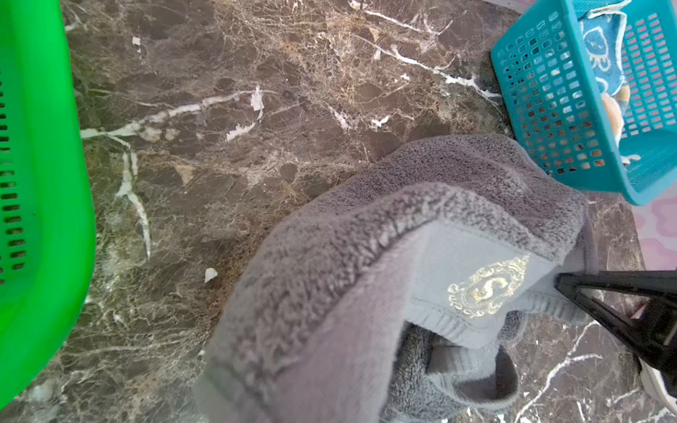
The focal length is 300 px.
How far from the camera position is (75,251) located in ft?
0.349

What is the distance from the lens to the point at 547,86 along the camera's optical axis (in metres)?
0.385

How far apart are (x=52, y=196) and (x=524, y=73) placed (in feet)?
1.572

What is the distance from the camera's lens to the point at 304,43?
0.288 metres

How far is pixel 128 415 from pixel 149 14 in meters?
0.269

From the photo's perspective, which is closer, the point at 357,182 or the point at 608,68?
the point at 357,182

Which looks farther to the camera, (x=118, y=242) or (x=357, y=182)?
(x=357, y=182)

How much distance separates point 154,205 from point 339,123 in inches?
7.02

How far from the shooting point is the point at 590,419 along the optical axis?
1.453ft

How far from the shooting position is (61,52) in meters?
0.110

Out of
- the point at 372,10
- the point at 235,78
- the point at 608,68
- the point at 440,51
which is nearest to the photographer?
the point at 235,78

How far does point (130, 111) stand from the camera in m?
0.203

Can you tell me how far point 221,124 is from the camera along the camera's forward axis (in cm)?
23.7

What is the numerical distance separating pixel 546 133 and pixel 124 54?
458 mm

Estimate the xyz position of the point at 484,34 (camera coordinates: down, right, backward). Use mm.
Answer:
(-234, 204, -445)

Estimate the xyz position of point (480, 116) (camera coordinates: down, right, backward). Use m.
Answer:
(-0.116, 0.183, -0.413)

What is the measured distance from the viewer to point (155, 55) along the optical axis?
0.217 metres

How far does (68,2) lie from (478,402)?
0.426 meters

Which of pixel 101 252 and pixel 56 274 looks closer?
pixel 56 274

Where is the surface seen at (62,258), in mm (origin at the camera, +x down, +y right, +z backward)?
(17, -105, -104)

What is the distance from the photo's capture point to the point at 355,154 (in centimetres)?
30.1

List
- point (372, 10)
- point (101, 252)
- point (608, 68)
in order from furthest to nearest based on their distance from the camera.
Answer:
point (608, 68), point (372, 10), point (101, 252)

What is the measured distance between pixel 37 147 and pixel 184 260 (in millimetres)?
119
